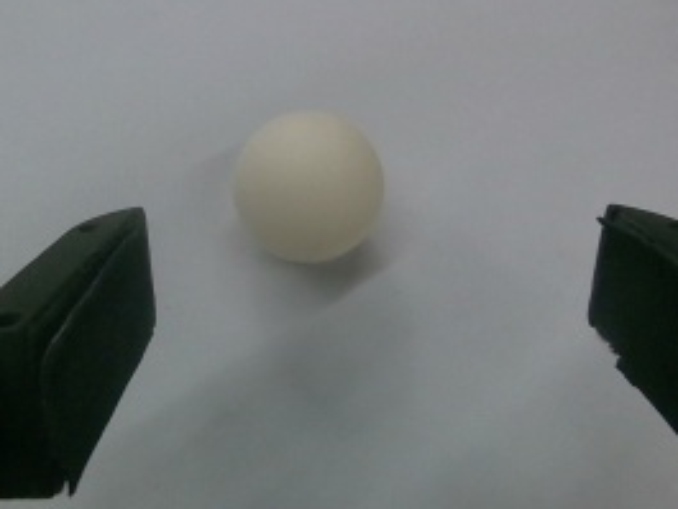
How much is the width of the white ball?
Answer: 3.7 cm
